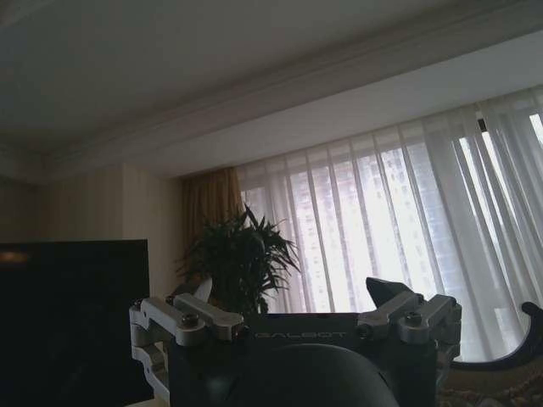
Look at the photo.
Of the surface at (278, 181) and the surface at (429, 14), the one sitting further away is the surface at (278, 181).
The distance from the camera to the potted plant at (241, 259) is 193 centimetres.
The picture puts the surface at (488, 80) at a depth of 202 centimetres.
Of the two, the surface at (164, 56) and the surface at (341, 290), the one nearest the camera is the surface at (164, 56).
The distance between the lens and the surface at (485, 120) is 247 centimetres.
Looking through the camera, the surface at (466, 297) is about 225 centimetres away.
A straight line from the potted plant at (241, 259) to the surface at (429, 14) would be 166 centimetres long.
